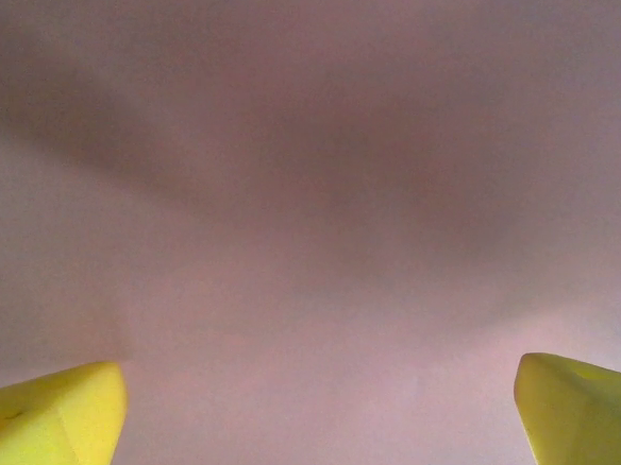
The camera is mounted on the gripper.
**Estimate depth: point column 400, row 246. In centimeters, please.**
9.9

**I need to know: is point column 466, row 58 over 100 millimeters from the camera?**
No.

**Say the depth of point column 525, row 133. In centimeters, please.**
9.1

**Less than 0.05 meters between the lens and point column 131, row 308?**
No.

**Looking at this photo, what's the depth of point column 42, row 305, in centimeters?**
9.8

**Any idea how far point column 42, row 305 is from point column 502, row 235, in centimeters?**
11.2

